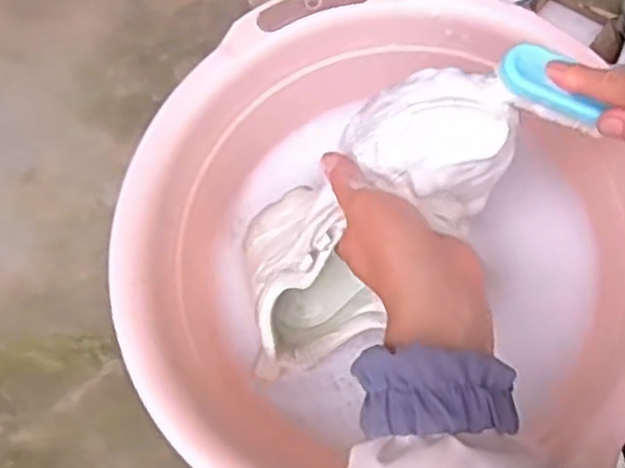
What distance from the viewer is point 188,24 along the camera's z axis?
1717mm

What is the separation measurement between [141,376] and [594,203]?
33.6cm

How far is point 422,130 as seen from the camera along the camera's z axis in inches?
17.52

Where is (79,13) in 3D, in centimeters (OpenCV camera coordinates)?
(-49.6, -49.2, 173.2)

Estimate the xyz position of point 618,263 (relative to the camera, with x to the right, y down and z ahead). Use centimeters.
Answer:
(22.2, 2.1, 50.8)

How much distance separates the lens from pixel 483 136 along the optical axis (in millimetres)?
436

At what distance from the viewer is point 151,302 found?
49.6cm

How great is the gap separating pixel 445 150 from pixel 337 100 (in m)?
0.179

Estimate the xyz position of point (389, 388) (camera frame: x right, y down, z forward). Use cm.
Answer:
(4.1, 7.7, 37.8)

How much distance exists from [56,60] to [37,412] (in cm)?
74.1

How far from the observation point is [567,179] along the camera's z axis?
22.24 inches

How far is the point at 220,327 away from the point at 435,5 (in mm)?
281

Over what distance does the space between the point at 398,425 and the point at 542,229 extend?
258 millimetres

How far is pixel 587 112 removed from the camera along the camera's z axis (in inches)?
16.18

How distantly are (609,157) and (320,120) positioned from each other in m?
0.230

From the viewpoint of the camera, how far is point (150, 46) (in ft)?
5.613

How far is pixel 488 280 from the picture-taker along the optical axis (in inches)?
21.92

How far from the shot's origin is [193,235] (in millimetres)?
544
